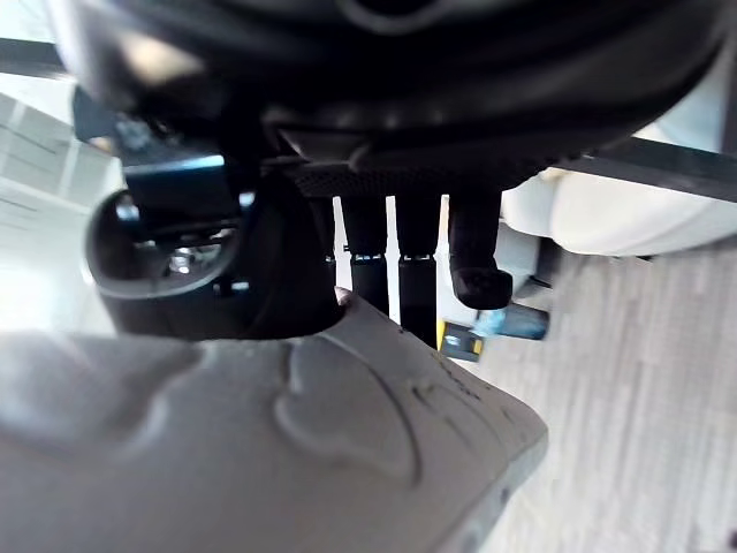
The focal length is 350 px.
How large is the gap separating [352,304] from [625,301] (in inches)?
56.61

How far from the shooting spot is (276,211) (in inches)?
2.49

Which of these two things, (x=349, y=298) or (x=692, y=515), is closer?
(x=349, y=298)

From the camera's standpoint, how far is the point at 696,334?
899 mm

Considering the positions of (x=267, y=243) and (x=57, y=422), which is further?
(x=267, y=243)

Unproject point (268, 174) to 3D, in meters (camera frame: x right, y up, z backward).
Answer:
(-0.019, 0.019, -0.061)

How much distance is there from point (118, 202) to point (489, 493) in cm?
8.7

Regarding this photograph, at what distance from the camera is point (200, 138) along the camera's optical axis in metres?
0.051

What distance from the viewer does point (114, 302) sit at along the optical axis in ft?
0.184

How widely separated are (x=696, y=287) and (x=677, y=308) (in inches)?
3.09

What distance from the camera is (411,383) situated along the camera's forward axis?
0.074m

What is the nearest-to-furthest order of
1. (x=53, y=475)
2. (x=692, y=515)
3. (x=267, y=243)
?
(x=53, y=475) → (x=267, y=243) → (x=692, y=515)

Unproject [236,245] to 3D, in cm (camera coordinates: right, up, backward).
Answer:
(-2.3, 0.6, -5.5)

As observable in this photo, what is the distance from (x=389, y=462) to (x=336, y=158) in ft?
0.172

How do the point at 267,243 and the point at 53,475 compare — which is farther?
the point at 267,243

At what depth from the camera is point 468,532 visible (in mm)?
62

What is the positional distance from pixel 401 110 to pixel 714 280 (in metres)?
1.210

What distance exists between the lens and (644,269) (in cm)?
116.1

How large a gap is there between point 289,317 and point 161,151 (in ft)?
0.112

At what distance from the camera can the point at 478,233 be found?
125 mm

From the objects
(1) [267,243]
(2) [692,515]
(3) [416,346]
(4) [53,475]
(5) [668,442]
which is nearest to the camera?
(4) [53,475]

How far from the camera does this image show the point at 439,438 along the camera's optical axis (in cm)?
6.9

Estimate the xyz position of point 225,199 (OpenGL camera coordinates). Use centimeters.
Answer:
(-2.4, 1.3, -5.5)
